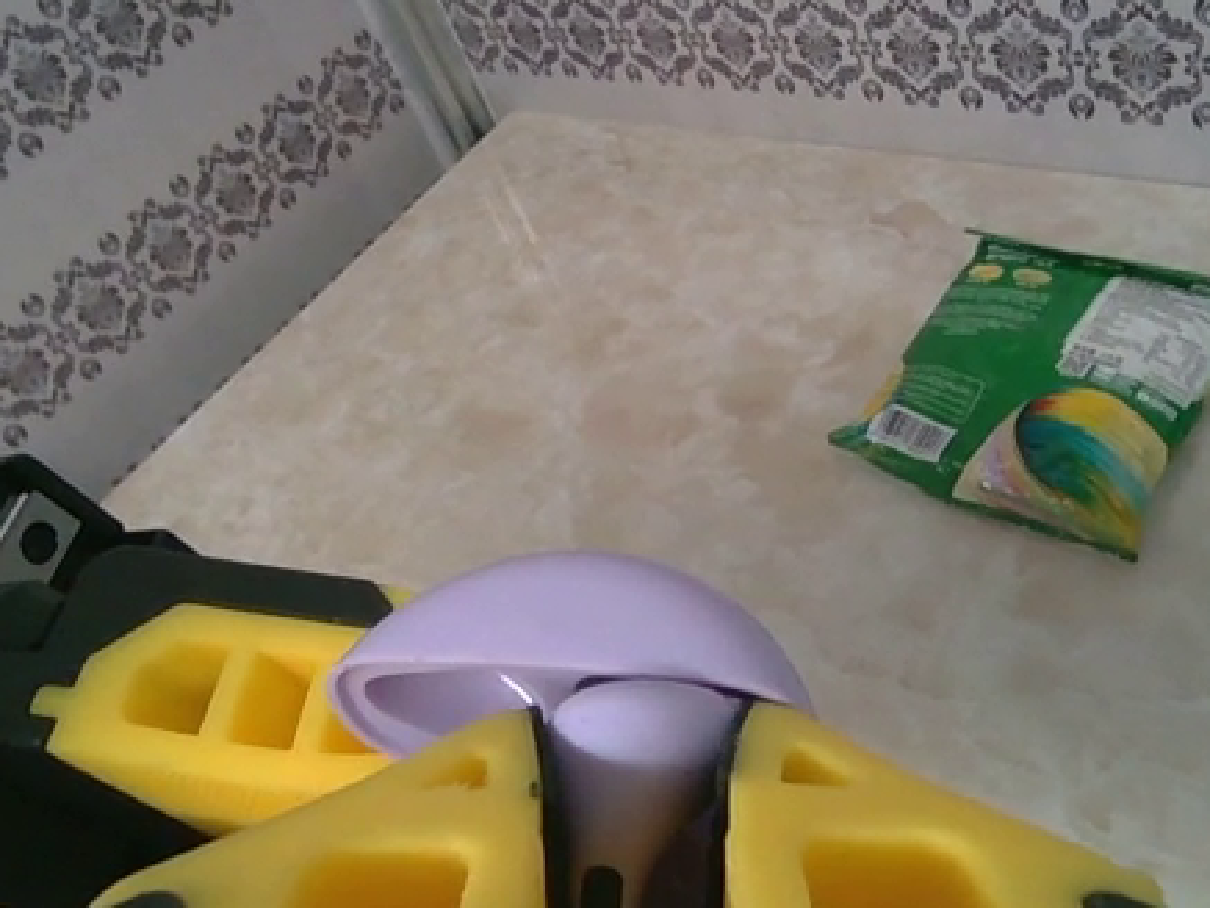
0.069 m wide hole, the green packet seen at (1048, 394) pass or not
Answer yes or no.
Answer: no
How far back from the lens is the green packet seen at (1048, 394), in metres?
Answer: 0.450 m
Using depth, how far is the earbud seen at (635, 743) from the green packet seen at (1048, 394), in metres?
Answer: 0.405 m
